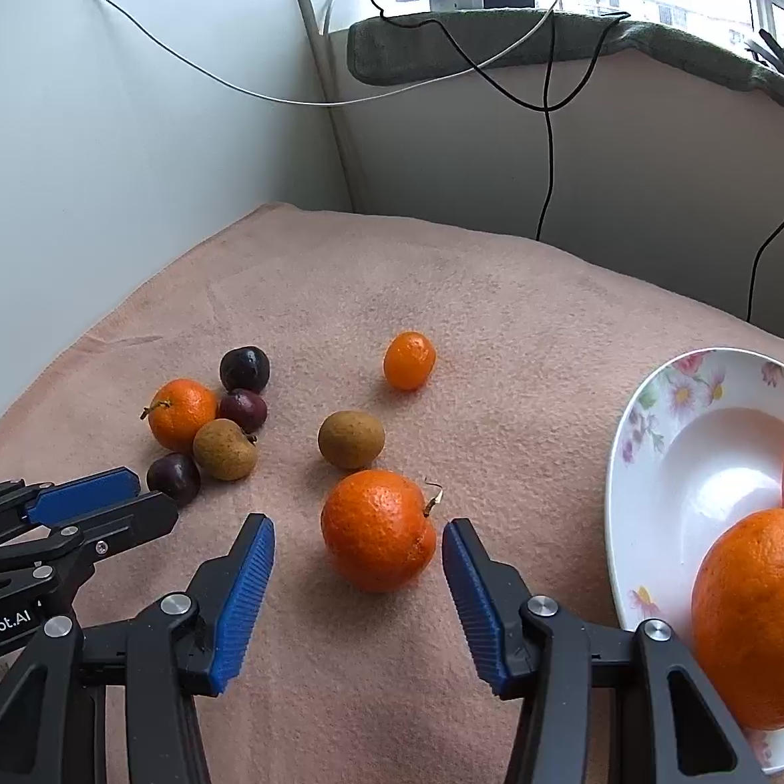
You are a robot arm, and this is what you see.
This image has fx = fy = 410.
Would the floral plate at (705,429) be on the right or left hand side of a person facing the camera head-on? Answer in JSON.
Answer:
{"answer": "left"}
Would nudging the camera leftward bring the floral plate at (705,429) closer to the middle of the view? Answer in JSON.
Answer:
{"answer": "no"}
